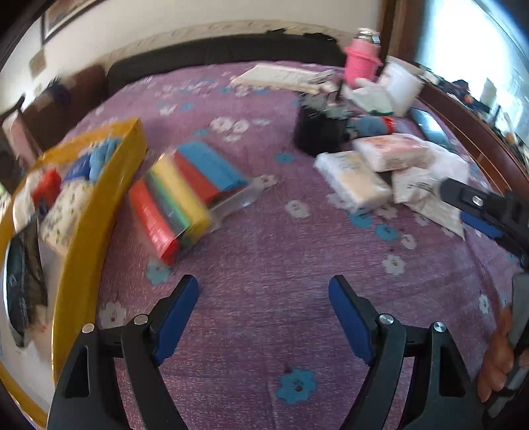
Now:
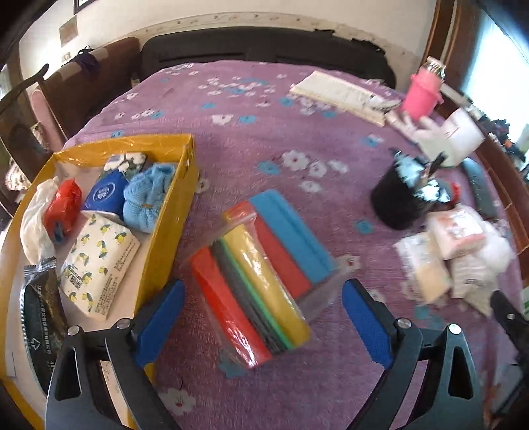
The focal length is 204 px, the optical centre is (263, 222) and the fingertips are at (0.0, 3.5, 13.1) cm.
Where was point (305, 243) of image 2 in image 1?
[214, 164]
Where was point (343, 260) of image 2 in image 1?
[258, 179]
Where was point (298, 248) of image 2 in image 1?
[208, 168]
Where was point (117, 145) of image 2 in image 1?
[87, 138]
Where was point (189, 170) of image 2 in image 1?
[136, 140]
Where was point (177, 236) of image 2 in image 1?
[124, 182]
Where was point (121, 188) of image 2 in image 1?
[88, 160]
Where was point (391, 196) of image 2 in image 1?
[306, 129]
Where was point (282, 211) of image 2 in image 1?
[198, 149]
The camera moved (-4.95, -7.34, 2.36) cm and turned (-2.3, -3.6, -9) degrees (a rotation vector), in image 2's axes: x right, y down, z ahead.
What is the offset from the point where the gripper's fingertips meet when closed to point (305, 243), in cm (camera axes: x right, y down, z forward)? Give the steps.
In image 1: (214, 164)
Lens distortion: small
Corrected for the turn = (214, 164) rotated by (2.3, 3.6, 9) degrees = (237, 150)
Parallax in y = 150 - 243 = -93 px
Pixels from centre = 150 - 222 = -72 px
Depth = (focal length × move down - pixels from centre × move ahead) / parallax = (204 × (-7.34) - (-72) × 2.36) / (-93) = (-1497.36 - (-169.92)) / (-93) = -1327.44 / (-93) = 14.3 cm
Right of the camera = (x - centre x) × depth / focal length = (305 - 263) × 14.3 / 204 = 2.9 cm
Down from the camera = (y - centre y) × depth / focal length = (243 - 222) × 14.3 / 204 = 1.5 cm
Offset = (right, down, depth) - fingertips = (2.9, 1.5, 14.3) - (0.0, 3.5, 13.1) = (2.9, -2.0, 1.2) cm
Would the fingertips close on that exact spot? no
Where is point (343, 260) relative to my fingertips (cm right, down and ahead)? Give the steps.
In image 1: (258, 179)
Lens distortion: small
Corrected for the turn = (258, 179) rotated by (2.3, 3.6, 9) degrees = (278, 171)
Parallax in y = 171 - 260 = -89 px
Pixels from centre = 171 - 222 = -51 px
Depth = (focal length × move down - pixels from centre × move ahead) / parallax = (204 × (-7.34) - (-51) × 2.36) / (-89) = (-1497.36 - (-120.36)) / (-89) = -1377 / (-89) = 15.5 cm
Right of the camera ≈ 6.5 cm
Down from the camera ≈ 3.1 cm
Offset = (right, down, depth) - fingertips = (6.5, 3.1, 15.5) - (0.0, 3.5, 13.1) = (6.5, -0.4, 2.4) cm
Would the fingertips close on that exact spot? no
